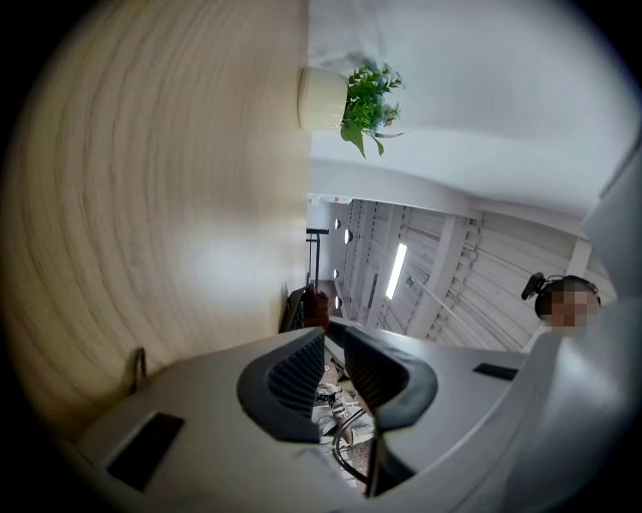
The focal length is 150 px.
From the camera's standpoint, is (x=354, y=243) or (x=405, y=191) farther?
(x=354, y=243)

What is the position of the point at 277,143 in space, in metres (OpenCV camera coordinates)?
(-0.056, -0.110, 0.130)

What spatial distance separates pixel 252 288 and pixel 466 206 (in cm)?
215.5

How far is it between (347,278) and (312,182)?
12.230 ft

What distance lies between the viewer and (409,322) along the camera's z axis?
2.785 metres

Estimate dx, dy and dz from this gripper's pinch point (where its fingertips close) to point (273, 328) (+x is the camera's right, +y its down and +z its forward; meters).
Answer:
(-0.082, 0.043, 0.060)

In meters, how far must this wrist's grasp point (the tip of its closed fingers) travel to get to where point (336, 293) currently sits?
4.556

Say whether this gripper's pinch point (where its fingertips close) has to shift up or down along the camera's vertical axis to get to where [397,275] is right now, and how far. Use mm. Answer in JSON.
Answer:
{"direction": "down", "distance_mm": 392}

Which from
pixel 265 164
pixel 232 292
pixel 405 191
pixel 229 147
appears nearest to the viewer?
pixel 229 147

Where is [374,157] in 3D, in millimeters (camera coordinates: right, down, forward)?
(271, -606, 868)

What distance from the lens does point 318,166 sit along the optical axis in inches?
43.79

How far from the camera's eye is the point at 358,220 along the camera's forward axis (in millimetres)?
4404

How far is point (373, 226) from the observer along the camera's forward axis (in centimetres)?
432.3

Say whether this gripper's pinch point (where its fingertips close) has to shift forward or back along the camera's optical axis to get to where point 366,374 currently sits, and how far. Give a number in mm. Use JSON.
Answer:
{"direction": "back", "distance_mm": 33}

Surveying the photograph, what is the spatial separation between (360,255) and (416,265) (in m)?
1.724

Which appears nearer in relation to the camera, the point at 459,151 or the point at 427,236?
the point at 459,151

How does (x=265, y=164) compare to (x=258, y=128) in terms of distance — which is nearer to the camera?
(x=258, y=128)

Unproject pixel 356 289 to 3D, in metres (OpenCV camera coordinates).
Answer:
(0.725, 1.134, 4.433)

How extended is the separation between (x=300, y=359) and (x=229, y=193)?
3.92 inches

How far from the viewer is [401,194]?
1276mm

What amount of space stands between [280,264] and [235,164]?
0.158 metres

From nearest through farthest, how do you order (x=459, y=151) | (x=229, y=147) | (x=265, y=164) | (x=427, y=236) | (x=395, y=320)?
(x=229, y=147) < (x=265, y=164) < (x=459, y=151) < (x=427, y=236) < (x=395, y=320)

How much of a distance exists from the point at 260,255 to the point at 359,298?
469.7cm

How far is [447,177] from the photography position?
952 millimetres

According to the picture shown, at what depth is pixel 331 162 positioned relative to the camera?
1091 millimetres

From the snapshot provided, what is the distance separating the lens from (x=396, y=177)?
47.38 inches

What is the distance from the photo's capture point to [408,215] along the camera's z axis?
312.2 centimetres
